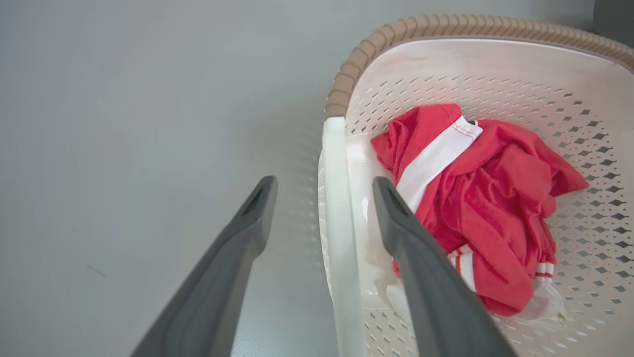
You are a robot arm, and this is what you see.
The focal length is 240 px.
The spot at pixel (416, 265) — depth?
Approximately 70 mm
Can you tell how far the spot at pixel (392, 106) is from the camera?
Approximately 191 mm
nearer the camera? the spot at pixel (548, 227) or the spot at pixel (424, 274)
The spot at pixel (424, 274)
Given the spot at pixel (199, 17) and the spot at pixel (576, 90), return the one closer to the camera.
The spot at pixel (576, 90)
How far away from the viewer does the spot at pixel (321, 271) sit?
Approximately 236 mm
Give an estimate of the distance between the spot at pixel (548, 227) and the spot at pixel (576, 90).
Approximately 136 mm
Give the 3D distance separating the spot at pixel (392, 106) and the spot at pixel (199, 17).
Approximately 222 mm
